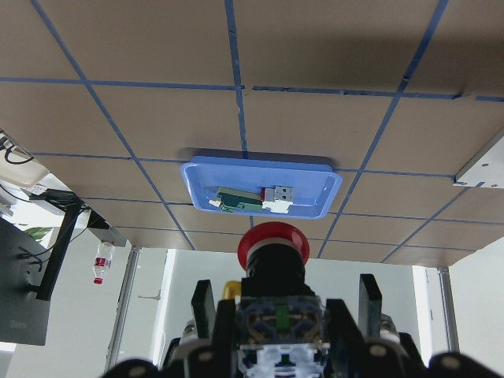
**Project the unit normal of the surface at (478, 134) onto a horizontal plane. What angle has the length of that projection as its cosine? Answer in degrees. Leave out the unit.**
90

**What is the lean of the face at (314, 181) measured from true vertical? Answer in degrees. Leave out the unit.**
89

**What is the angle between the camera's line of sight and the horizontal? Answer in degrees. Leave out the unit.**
25

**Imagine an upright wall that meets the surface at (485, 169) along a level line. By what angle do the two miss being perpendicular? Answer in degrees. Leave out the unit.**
1

